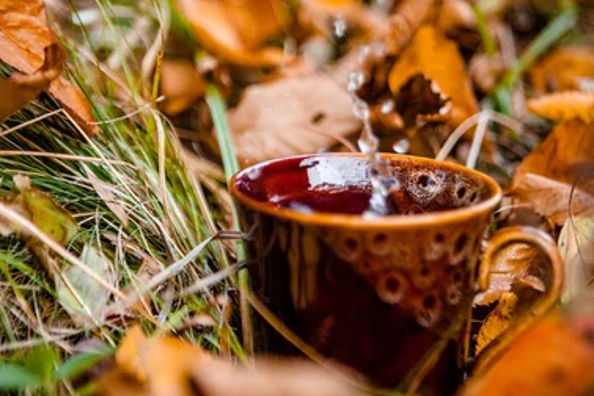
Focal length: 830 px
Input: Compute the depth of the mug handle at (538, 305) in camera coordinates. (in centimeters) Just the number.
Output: 24.2
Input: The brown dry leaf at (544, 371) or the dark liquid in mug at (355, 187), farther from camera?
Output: dark liquid in mug
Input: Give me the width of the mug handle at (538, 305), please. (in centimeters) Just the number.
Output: 2.4
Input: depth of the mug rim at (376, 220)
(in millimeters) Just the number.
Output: 219
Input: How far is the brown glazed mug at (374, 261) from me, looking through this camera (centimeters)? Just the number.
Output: 22.4
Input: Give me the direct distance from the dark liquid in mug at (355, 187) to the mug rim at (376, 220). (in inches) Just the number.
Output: 2.2
